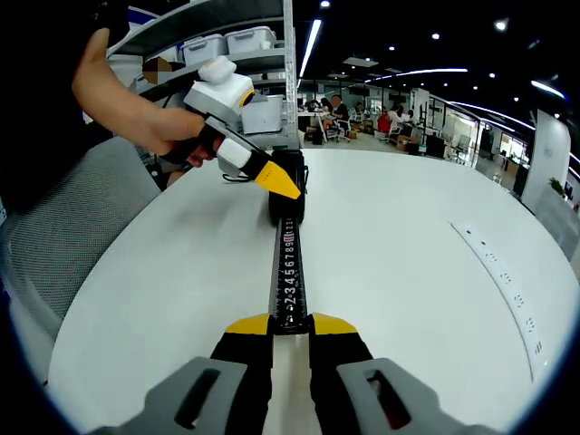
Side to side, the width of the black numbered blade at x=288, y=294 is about 2.4 cm.
